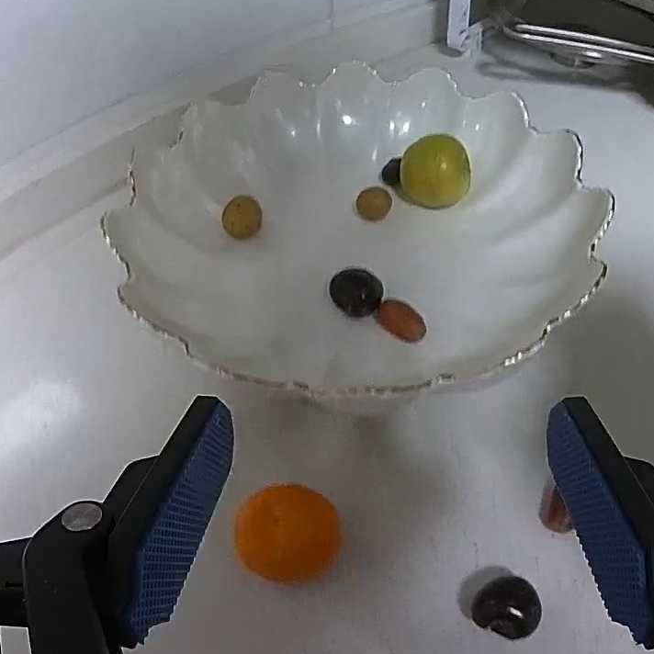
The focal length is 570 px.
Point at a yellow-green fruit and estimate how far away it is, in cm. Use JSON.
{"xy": [435, 171], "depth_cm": 35.7}
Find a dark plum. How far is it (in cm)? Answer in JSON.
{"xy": [353, 290], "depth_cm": 30.3}
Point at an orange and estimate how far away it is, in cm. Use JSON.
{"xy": [288, 532], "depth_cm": 20.4}
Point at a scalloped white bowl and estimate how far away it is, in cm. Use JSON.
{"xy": [544, 187], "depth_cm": 35.0}
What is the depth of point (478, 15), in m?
0.553
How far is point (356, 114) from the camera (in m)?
0.407
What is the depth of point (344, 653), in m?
0.194
